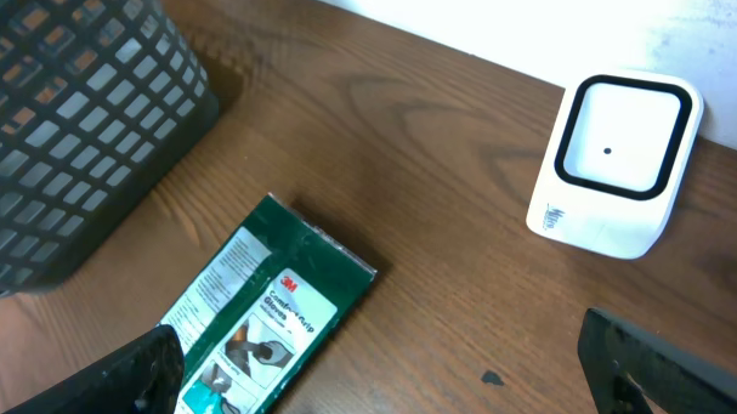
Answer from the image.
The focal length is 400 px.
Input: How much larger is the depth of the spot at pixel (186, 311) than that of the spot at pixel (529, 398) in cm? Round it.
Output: ~6cm
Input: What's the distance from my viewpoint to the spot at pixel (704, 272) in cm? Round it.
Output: ~30cm
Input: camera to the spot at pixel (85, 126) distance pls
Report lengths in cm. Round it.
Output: ~38cm
